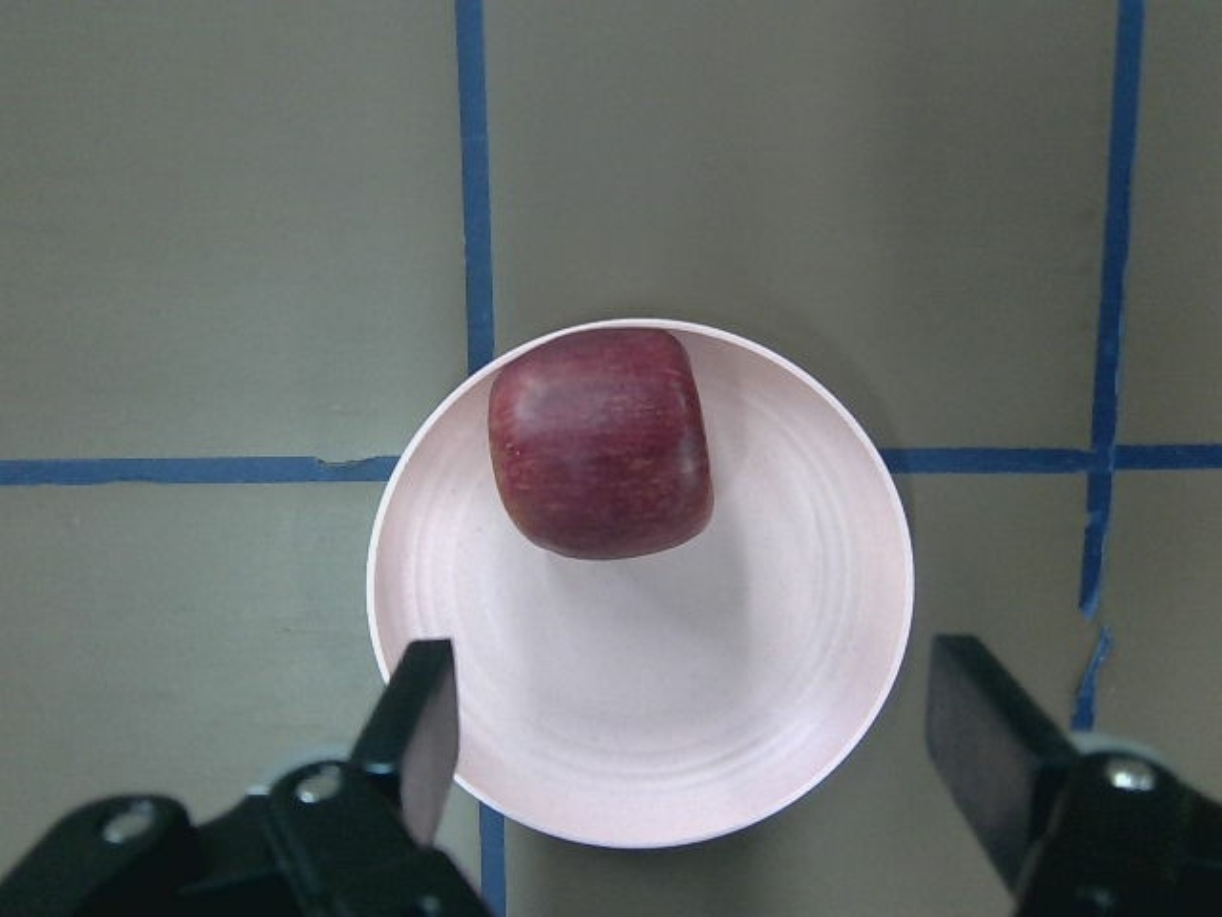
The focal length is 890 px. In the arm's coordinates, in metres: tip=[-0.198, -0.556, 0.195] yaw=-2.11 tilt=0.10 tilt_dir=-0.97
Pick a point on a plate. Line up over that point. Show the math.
Plate: pixel (652, 702)
Where the gripper would land: (657, 541)
Gap right in the image ≈ 0.001 m
Gap up in the image ≈ -0.079 m
Image right, in the arm's axes = (cos(yaw), sin(yaw)) = (cos(-2.11), sin(-2.11)) = (-0.513, -0.858)
Image up, in the arm's axes = (-sin(yaw), cos(yaw)) = (0.858, -0.513)
Move = gap right × image right + gap up × image up = 0.001 × (-0.513, -0.858) + (-0.079) × (0.858, -0.513) = (-0.068, 0.040) m
Target = tip + move = (-0.198, -0.556) + (-0.068, 0.040) = (-0.266, -0.516) m
Distance to move = √((-0.068)² + 0.040²) = 0.079 m
Lined up already (within 0.02 m)? 0.079 ≥ 0.02, so no
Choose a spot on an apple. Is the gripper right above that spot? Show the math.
Apple: pixel (596, 421)
Where the gripper would land: (657, 541)
Gap right in the image ≈ -0.018 m
Gap up in the image ≈ 0.037 m
Image right, in the arm's axes = (cos(yaw), sin(yaw)) = (cos(-2.11), sin(-2.11)) = (-0.513, -0.858)
Image up, in the arm's axes = (-sin(yaw), cos(yaw)) = (0.858, -0.513)
Move = gap right × image right + gap up × image up = -0.018 × (-0.513, -0.858) + 0.037 × (0.858, -0.513) = (0.041, -0.004) m
Target = tip + move = (-0.198, -0.556) + (0.041, -0.004) = (-0.157, -0.560) m
Distance to move = √(0.041² + (-0.004)²) = 0.041 m
Lined up (within 0.02 m)? 0.041 ≥ 0.02, so no
